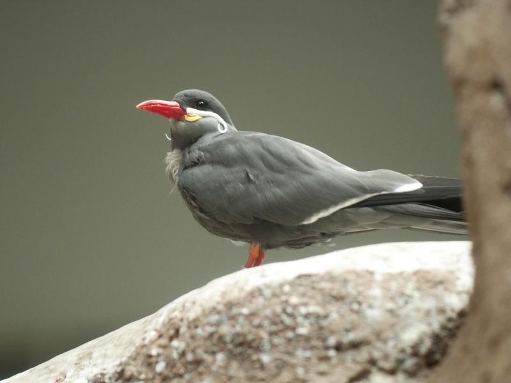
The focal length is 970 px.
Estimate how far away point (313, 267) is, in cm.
68.2
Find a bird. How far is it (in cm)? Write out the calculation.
Position in the image: (289, 184)
Edge pixels: (136, 107), (465, 230)
Size in the image = √((465 − 136)² + (230 − 107)²) = 351 px
Real size ≈ 33.0 cm
Depth = focal length × real size / size in the image = 970 × 33.0 / 351 = 91.2 cm
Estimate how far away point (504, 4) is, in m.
0.56
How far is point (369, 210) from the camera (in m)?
0.89
